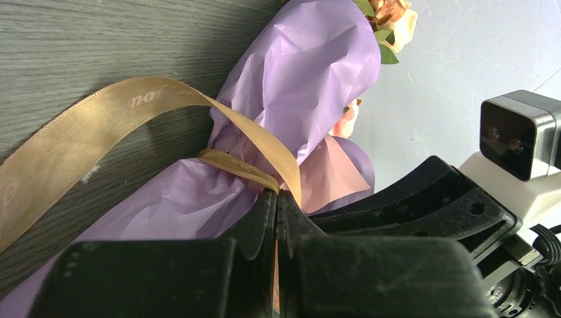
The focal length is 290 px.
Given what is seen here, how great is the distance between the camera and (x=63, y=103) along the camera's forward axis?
12.3 centimetres

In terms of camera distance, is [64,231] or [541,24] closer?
[64,231]

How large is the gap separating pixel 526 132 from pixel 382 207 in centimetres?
8.6

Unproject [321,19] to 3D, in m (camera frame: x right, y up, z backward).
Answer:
(0.028, 0.096, -0.195)

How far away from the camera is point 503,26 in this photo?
479mm

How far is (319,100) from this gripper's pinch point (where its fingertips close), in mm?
63

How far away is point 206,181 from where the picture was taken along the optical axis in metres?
0.153

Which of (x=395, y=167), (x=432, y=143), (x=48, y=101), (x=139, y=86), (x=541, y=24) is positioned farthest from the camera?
(x=395, y=167)

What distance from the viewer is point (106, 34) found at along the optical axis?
0.456 feet

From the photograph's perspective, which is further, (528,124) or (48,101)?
(528,124)

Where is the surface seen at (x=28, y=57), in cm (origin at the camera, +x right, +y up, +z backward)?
(-9.9, 4.0, -11.1)

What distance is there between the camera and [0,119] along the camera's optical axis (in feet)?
0.342

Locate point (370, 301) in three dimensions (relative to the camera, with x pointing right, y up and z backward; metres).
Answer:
(0.010, -0.015, -0.030)

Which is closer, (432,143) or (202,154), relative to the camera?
(202,154)

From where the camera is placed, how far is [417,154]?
23.70 inches

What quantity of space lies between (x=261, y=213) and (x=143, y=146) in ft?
0.303

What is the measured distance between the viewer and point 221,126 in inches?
6.85

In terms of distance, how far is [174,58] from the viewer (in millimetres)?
179

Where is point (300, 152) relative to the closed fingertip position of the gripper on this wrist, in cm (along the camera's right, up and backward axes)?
(1.4, 2.3, -1.2)

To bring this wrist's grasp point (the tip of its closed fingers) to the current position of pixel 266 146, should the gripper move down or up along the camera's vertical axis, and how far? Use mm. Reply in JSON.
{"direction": "up", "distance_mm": 25}

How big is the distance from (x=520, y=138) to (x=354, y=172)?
0.302ft

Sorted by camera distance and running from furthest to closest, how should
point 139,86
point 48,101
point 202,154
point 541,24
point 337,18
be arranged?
point 541,24 > point 337,18 > point 202,154 > point 139,86 > point 48,101

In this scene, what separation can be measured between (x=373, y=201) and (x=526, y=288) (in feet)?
0.372

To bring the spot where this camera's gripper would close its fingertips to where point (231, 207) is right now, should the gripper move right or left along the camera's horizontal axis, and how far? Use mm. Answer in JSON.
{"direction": "left", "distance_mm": 22}

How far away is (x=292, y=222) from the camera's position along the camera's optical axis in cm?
9.7

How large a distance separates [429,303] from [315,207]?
0.136 m

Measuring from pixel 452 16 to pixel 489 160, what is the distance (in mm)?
438
